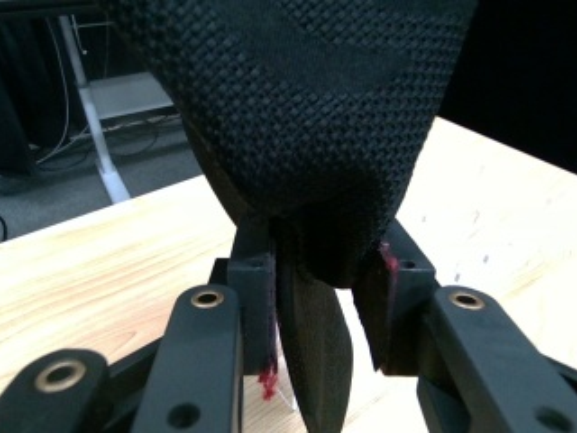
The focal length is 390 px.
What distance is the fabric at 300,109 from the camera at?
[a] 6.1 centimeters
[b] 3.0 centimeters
[a] 6.1 centimeters
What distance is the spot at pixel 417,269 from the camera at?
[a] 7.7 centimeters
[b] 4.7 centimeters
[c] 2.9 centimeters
[a] 7.7 centimeters
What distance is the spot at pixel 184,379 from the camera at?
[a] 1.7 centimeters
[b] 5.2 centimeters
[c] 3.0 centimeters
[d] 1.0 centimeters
[b] 5.2 centimeters
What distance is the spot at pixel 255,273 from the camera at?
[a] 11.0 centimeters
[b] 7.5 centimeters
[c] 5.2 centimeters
[b] 7.5 centimeters
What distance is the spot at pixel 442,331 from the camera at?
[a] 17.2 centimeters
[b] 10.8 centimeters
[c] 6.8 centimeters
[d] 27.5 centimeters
[c] 6.8 centimeters
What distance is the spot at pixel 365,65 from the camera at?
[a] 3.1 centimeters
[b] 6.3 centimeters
[b] 6.3 centimeters
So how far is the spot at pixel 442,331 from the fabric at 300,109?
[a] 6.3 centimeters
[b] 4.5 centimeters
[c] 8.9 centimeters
[b] 4.5 centimeters
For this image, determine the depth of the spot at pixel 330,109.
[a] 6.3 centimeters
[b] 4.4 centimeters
[a] 6.3 centimeters
